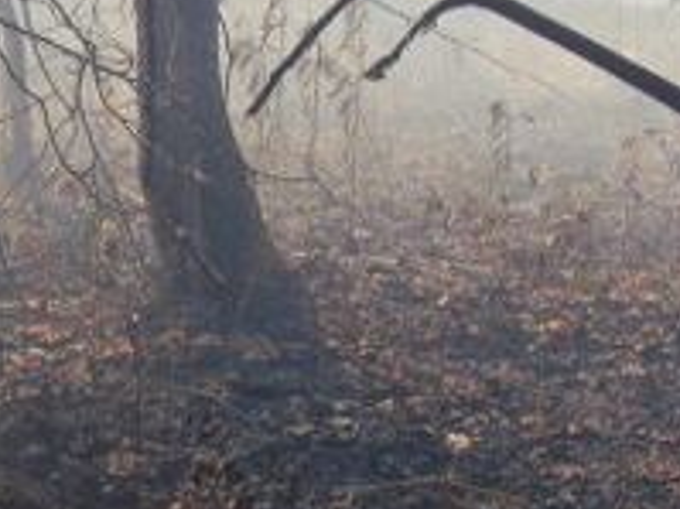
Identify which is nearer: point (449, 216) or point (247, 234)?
point (247, 234)

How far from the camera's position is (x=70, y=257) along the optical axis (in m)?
8.01

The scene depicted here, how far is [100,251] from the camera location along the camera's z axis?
7.69m

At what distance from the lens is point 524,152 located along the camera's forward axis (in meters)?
12.6

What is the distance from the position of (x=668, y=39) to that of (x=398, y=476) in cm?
1240

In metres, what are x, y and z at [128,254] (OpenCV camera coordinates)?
(-0.94, 0.00, 8.15)

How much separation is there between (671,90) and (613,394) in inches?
101

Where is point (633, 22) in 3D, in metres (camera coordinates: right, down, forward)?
(2.77, -2.21, 17.99)

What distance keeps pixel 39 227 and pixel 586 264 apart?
246 cm

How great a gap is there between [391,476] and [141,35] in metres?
1.94

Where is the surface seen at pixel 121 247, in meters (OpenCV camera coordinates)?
(-0.97, -0.03, 8.21)

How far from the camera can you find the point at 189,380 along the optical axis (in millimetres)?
6530

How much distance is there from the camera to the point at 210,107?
25.3 feet

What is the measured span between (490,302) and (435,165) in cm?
335

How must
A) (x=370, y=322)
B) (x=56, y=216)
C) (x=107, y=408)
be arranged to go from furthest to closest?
(x=56, y=216)
(x=370, y=322)
(x=107, y=408)

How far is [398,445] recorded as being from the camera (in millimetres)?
5997

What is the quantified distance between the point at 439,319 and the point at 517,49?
10258 millimetres

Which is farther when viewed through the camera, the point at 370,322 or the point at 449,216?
the point at 449,216

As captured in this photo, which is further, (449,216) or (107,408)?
(449,216)

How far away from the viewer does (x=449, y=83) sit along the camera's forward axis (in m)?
15.5

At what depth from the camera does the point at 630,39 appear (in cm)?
1730

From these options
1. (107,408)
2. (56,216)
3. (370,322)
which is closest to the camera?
(107,408)

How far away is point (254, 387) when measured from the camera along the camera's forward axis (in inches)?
257
